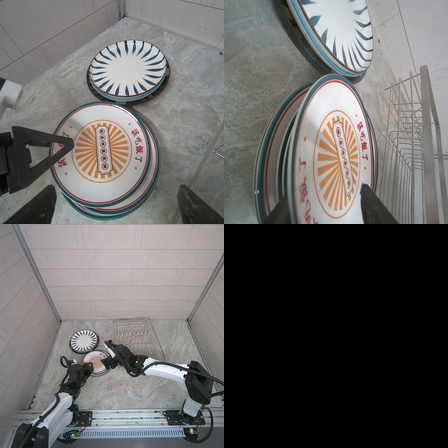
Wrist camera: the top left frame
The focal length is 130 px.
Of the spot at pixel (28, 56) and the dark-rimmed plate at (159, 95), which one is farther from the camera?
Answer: The spot at pixel (28, 56)
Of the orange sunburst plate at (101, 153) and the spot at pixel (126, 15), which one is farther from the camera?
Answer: The spot at pixel (126, 15)
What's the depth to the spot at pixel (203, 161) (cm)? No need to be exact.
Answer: 23 cm
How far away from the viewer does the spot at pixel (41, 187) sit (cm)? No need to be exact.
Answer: 25 cm
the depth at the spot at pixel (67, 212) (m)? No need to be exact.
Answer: 0.22 m
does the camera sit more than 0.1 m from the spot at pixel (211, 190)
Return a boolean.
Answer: True
